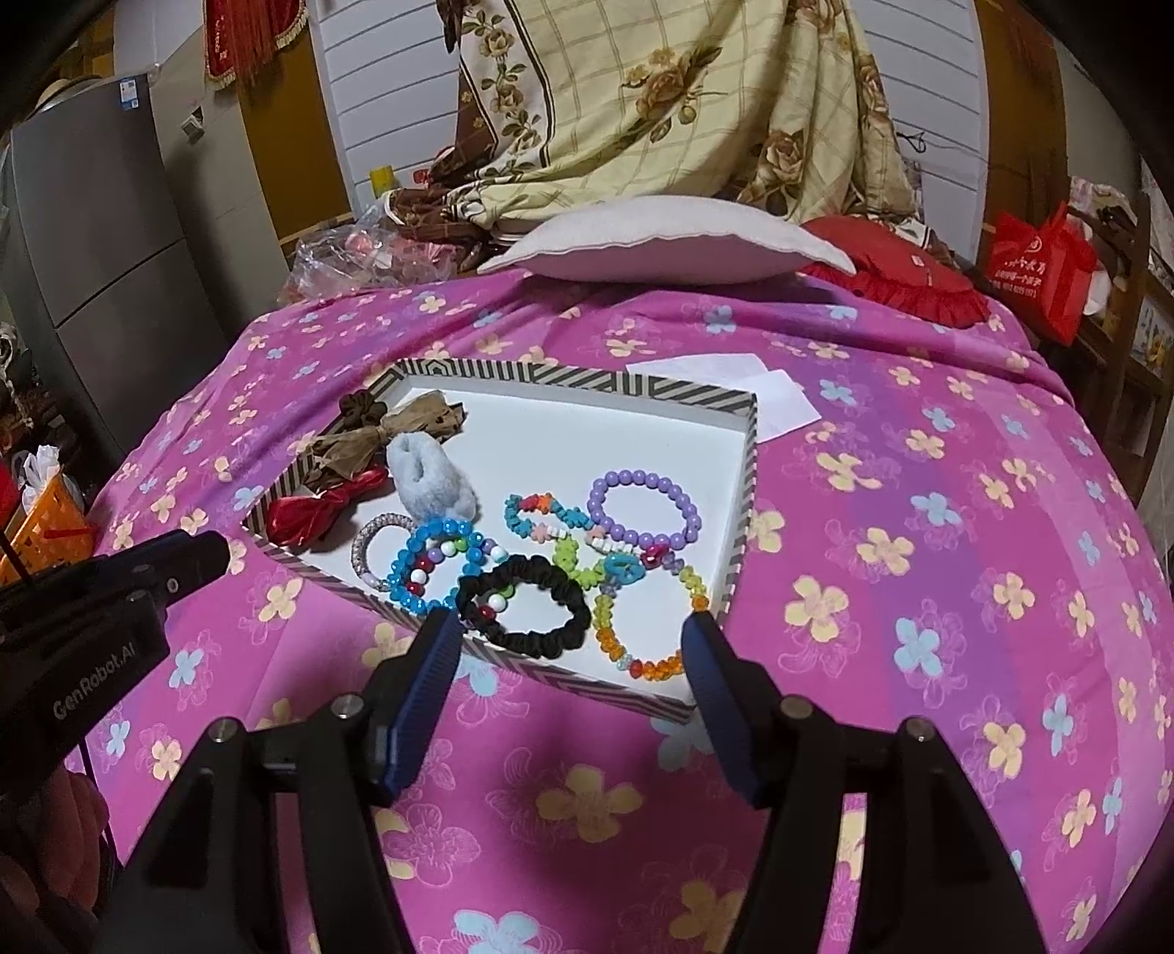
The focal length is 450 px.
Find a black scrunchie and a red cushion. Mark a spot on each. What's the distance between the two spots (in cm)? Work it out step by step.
Black scrunchie: at (536, 571), depth ≈ 24.6 cm
Red cushion: at (899, 276), depth ≈ 44.1 cm
Gap in the image plane ≈ 60.0 cm
Depth gap = 44.1 − 24.6 = 19.5 cm
Total distance = √(gap in the image plane² + depth gap²) = √(60.0² + 19.5²) = 63.1 cm
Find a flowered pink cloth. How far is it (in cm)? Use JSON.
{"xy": [919, 564], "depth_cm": 22.3}
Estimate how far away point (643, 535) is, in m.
0.260
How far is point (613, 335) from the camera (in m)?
0.458
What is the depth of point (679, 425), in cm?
33.5
